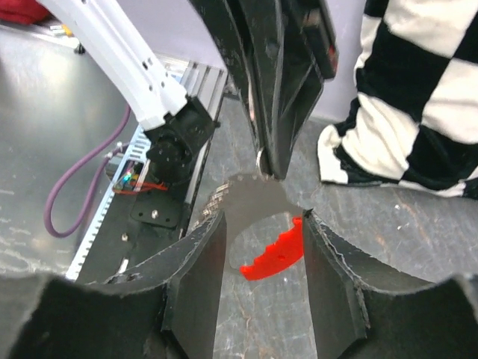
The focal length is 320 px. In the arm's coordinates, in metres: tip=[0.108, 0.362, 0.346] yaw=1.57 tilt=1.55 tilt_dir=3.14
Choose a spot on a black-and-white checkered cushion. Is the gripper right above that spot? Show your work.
Black-and-white checkered cushion: pixel (470, 63)
Where the gripper would land: (194, 350)
Offset right in the image ≈ 0.304 m
Offset up in the image ≈ 0.322 m
Image right, in the arm's axes = (cos(yaw), sin(yaw)) = (cos(1.57), sin(1.57)) = (0.001, 1.000)
Image up, in the arm's axes = (-sin(yaw), cos(yaw)) = (-1.000, 0.001)
Move = offset right × image right + offset up × image up = 0.304 × (0.001, 1.000) + 0.322 × (-1.000, 0.001) = (-0.322, 0.304) m
New position = tip + move = (0.108, 0.362) + (-0.322, 0.304) = (-0.214, 0.666) m
Length of the move = √((-0.322)² + 0.304²) = 0.443 m
Lined up (within 0.02 m)? 0.443 ≥ 0.02, so no
